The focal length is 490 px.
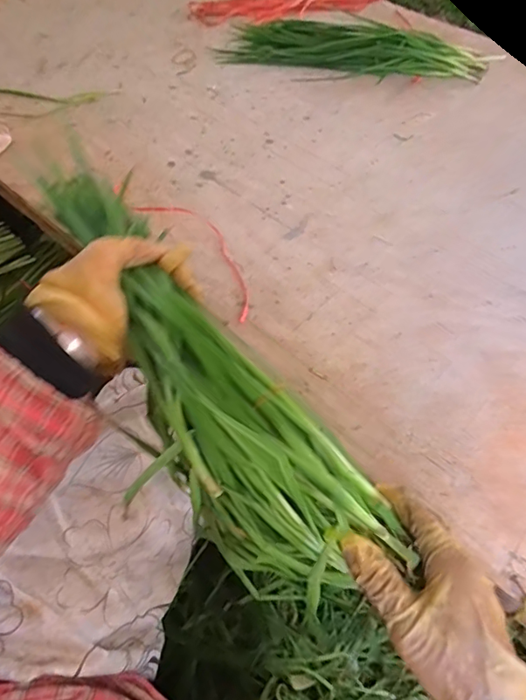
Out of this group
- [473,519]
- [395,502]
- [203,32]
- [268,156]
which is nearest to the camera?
[395,502]

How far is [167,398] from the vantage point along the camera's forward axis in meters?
0.32

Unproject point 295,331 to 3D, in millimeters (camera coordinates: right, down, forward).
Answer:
(35, -20, 534)

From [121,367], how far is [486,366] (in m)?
0.38

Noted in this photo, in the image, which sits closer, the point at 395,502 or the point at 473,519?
the point at 395,502

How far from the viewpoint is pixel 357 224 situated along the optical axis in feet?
2.10

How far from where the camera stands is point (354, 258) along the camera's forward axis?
1.980 feet

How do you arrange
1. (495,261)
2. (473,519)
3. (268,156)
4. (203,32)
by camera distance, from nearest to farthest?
(473,519)
(495,261)
(268,156)
(203,32)

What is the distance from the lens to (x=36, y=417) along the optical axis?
28.5 cm

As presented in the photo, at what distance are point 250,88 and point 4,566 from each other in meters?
0.76

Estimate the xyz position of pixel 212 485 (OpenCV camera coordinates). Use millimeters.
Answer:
(-30, 82, 296)

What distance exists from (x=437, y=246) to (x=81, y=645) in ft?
1.84

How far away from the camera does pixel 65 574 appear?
1.266 feet

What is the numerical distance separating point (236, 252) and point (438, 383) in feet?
0.90

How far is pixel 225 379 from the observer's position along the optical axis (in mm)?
318

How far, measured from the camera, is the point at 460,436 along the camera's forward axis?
47.0 centimetres

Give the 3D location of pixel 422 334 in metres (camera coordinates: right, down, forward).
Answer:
(0.174, -0.017, 0.538)

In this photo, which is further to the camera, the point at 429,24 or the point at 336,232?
the point at 429,24

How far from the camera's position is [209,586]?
604 millimetres

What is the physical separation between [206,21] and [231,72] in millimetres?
176

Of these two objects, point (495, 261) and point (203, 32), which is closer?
point (495, 261)

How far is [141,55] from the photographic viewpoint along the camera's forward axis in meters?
0.85

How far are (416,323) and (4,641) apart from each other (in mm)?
470
